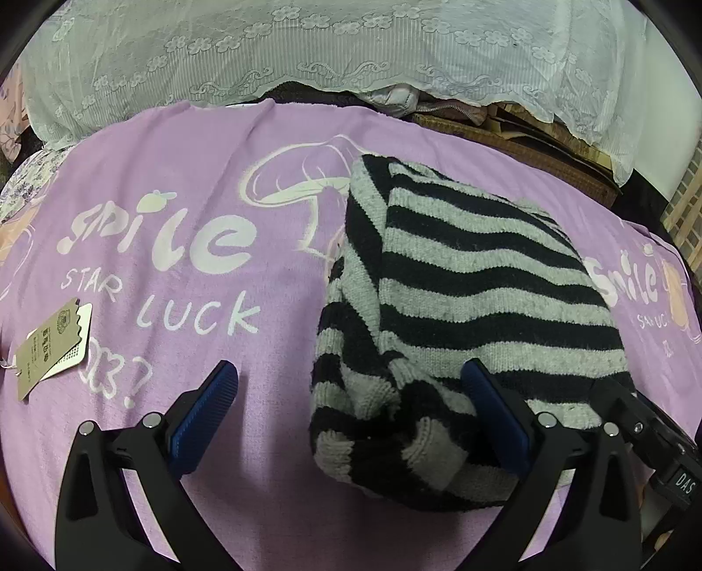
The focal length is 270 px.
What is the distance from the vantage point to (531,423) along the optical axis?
0.202 feet

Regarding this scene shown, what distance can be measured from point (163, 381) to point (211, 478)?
57 mm

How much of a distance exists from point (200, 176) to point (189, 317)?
0.162 meters

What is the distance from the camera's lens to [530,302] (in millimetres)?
109

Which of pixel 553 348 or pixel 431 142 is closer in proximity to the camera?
pixel 553 348

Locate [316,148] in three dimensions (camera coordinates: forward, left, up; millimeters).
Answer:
(275, 35, 158)

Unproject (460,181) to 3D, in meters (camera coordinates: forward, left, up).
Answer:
(0.265, -0.125, 0.119)

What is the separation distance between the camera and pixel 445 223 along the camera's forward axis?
5.31 inches

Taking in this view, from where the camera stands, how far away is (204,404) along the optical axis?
3.12 inches

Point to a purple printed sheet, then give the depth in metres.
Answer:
[174,198], 0.200 metres

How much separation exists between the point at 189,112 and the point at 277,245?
14.26 inches

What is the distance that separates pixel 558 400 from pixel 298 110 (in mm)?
432

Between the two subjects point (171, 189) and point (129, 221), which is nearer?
point (129, 221)

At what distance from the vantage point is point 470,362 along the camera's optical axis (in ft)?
0.317

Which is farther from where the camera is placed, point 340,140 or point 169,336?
point 340,140

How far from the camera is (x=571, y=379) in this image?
8.8 centimetres

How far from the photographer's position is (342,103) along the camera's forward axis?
1.433 ft

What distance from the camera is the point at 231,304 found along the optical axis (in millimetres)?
151

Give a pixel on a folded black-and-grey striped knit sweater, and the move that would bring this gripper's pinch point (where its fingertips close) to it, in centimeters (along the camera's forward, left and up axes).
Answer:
[474, 281], offset (-1.1, -6.1, 3.8)

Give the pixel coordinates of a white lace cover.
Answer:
[307, 52]
